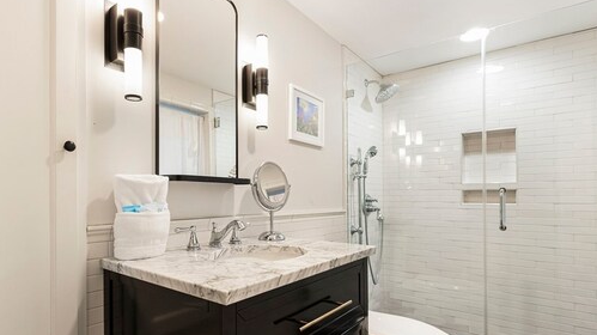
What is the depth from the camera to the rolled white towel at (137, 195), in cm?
103.3
